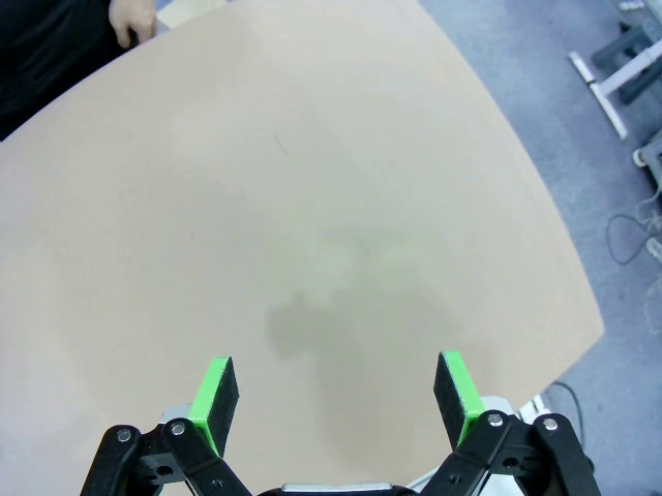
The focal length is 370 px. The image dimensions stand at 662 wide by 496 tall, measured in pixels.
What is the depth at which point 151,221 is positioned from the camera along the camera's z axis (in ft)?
1.152

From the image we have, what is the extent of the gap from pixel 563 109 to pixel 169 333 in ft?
5.995

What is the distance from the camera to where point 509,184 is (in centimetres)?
39.1

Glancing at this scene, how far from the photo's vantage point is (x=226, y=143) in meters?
0.367

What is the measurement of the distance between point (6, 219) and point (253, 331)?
0.340 meters

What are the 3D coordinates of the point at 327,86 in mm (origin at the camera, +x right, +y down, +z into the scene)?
(-4, -185, 383)

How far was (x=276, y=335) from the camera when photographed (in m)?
0.351

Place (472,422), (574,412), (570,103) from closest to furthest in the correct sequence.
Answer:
1. (472,422)
2. (574,412)
3. (570,103)

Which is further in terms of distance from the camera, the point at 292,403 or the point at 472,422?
the point at 292,403

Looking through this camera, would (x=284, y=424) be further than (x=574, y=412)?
No

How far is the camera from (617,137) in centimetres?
145.4

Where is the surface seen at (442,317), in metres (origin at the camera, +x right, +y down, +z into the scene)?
(0.113, 0.063, 0.367)

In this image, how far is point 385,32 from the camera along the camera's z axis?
1.308ft

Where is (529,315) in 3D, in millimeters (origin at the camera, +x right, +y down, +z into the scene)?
(221, 67, 377)

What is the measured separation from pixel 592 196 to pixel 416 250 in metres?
1.510

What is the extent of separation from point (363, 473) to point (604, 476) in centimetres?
182.4

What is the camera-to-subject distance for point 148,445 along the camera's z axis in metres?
0.083

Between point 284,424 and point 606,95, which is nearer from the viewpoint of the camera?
point 284,424

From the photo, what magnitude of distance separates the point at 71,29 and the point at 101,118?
0.867 feet

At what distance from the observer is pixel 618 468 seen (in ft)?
4.156

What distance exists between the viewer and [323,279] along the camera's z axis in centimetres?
36.1

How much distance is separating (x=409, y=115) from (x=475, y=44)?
143.6cm

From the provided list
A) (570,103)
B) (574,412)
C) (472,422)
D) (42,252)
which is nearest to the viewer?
(472,422)
